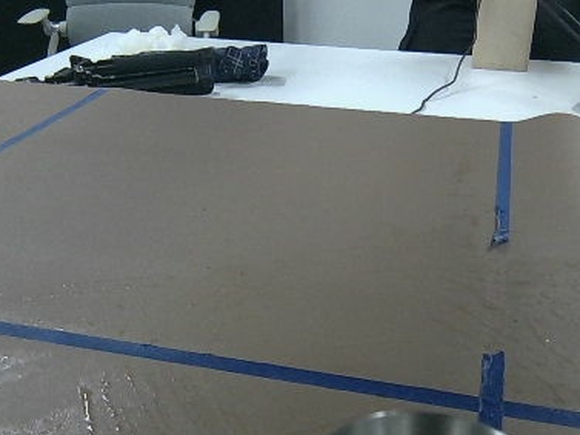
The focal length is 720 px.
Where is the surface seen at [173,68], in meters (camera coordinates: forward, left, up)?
(1.058, 0.167, 0.213)

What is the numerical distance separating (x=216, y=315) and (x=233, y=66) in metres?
0.805

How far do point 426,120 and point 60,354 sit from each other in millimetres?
422

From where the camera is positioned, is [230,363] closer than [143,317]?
Yes

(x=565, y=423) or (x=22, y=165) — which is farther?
(x=22, y=165)

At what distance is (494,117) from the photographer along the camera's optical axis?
992mm

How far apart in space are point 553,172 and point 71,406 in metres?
0.394

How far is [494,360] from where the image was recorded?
0.335 metres

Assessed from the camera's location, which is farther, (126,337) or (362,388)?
(126,337)

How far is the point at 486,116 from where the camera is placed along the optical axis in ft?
3.257

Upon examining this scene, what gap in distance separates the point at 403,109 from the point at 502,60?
0.286 meters

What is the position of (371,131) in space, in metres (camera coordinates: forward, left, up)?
(0.634, -0.072, 0.075)

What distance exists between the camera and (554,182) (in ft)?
1.732

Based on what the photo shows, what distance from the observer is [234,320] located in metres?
0.369

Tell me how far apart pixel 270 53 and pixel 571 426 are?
111.6 centimetres

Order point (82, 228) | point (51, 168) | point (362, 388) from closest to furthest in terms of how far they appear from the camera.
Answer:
point (362, 388), point (82, 228), point (51, 168)

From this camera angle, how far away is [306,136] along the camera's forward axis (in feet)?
2.045

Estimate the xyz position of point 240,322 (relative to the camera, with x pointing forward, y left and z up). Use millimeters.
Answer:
(368, 25, -54)

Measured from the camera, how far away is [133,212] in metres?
0.489

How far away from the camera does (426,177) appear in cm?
54.0

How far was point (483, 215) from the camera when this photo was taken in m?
0.478

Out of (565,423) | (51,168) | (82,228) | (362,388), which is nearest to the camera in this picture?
(565,423)

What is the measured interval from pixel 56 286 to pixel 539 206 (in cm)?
31.8
